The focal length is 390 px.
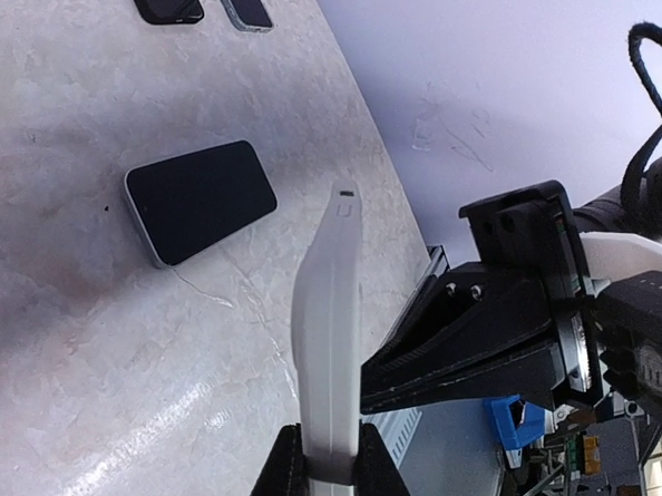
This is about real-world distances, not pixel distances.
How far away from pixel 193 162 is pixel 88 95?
9.4 cm

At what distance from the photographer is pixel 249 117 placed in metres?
0.364

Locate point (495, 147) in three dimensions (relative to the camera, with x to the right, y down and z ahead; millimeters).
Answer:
(291, -176, 640)

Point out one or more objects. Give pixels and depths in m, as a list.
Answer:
- case [333, 311]: 0.064 m
- phone [197, 200]: 0.273 m

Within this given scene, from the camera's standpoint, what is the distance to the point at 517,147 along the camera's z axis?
62.3cm

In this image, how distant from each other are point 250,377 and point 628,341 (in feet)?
0.824

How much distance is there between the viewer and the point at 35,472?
0.136 meters

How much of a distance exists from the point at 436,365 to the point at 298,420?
0.706ft

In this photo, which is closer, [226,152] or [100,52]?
[100,52]

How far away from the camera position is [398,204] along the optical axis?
0.630 meters

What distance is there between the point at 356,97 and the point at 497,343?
1.832 ft

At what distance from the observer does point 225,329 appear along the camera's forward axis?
0.275 m

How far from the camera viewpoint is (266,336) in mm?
309

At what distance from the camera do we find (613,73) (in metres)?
0.497

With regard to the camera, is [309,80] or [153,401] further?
[309,80]

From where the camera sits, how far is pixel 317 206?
421 millimetres

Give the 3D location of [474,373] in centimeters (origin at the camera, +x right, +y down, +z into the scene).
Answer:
(5.2, 4.5, 13.1)

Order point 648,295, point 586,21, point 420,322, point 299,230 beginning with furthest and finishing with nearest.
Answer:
point 586,21, point 299,230, point 420,322, point 648,295
